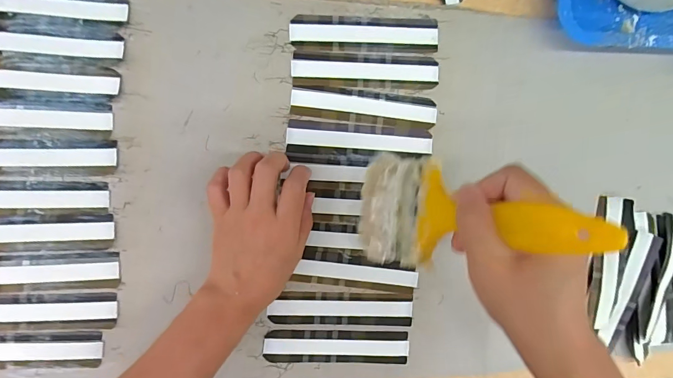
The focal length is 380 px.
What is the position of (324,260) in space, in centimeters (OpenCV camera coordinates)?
(-1.2, 6.9, 36.9)

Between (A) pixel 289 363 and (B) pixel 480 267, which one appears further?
(A) pixel 289 363

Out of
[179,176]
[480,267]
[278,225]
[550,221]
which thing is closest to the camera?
[550,221]

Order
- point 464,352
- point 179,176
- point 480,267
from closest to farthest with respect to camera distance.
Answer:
point 480,267, point 179,176, point 464,352

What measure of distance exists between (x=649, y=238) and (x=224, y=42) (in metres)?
0.479

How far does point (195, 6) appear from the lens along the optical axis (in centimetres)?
33.6

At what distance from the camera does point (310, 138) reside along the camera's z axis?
361 mm

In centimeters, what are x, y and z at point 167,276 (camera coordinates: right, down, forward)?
(-15.4, 7.9, 34.6)

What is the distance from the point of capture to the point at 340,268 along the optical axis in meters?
0.372

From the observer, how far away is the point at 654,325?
427 mm

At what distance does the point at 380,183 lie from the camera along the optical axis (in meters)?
0.324

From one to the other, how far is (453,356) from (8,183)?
1.456ft

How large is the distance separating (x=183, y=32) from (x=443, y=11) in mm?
244

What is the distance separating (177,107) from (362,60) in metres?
0.176

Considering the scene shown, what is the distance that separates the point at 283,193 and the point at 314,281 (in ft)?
0.358

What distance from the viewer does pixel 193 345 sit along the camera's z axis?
0.276 meters

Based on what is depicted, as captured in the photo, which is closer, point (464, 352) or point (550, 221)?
point (550, 221)

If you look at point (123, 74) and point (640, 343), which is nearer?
point (123, 74)

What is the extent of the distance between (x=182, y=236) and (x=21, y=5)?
0.231 meters

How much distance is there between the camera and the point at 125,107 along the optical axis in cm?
32.9

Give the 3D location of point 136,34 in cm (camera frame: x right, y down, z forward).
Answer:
(-17.4, -13.5, 32.8)

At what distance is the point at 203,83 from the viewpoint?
34.2cm

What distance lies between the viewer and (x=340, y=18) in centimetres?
35.7
